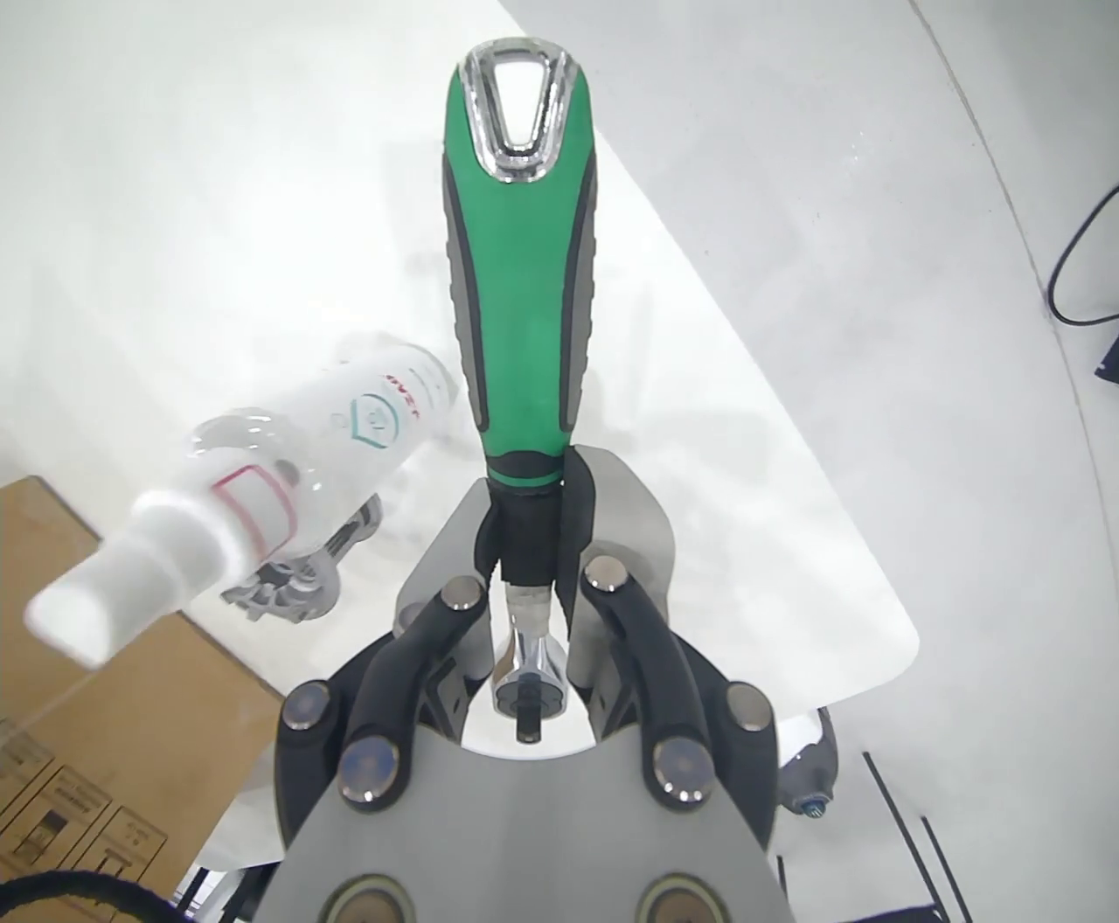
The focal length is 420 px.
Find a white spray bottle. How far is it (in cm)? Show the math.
Position in the image: (288, 491)
Endpoints: (201, 426), (271, 560)
Size in pixels = √((271 - 201)² + (560 - 426)²) = 151 px
Physical size ≈ 3.4 cm
Depth = focal length × physical size / size in pixels = 420 × 3.4 / 151 = 9.5 cm
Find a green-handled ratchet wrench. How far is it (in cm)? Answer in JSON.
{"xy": [520, 260], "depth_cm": 7.4}
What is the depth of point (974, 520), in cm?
80.8
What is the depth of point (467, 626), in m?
0.08
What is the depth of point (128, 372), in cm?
19.8
